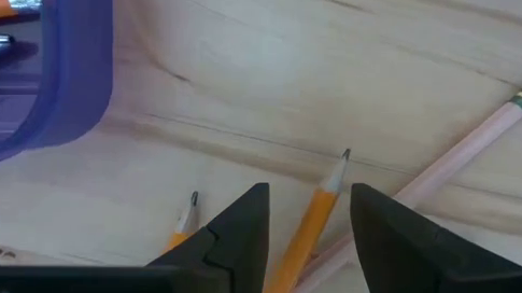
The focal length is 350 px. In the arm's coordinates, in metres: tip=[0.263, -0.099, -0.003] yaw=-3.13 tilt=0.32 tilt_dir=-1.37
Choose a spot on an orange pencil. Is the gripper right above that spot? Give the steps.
Orange pencil: pixel (304, 236)
Going straight down, the gripper lands at: (311, 185)
Offset right in the picture ≈ -0.003 m
Offset up in the picture ≈ -0.018 m
Picture right, in the arm's axes = (cos(yaw), sin(yaw)) = (cos(-3.13), sin(-3.13)) = (-1.000, -0.012)
Picture up, in the arm's axes = (-sin(yaw), cos(yaw)) = (0.012, -1.000)
Move = offset right * picture right + offset up * picture up = -0.003 * (-1.000, -0.012) + (-0.018) * (0.012, -1.000) = (0.003, 0.018) m
New position = tip + move = (0.263, -0.099) + (0.003, 0.018) = (0.266, -0.081) m
Length of the move = sqrt(0.003^2 + 0.018^2) = 0.018 m
Lined up (within 0.02 m)? 0.018 < 0.02, so yes
